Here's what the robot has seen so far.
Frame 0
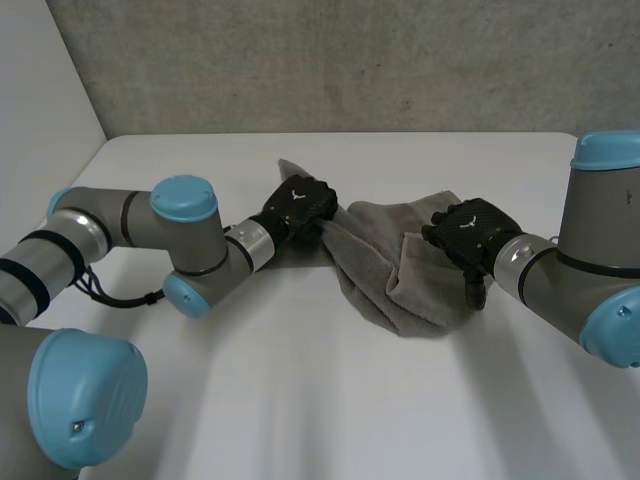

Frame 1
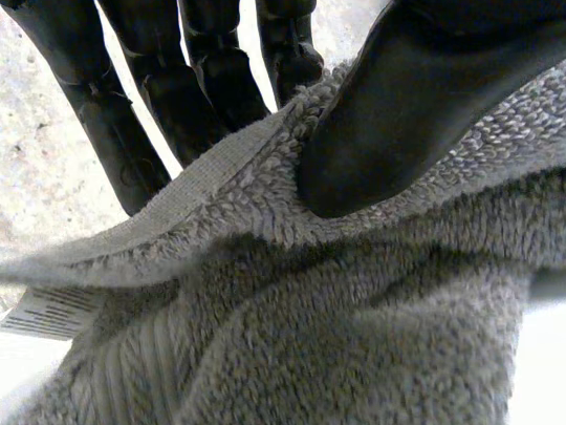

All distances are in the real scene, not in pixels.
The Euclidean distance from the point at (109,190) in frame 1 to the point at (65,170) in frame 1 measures 5.8 cm.
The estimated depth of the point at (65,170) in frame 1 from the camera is 48.4 cm.
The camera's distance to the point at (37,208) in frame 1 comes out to 45.7 cm.
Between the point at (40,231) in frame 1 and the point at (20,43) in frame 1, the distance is 22.0 cm.
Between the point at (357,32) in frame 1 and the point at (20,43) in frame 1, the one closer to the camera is the point at (20,43) in frame 1.
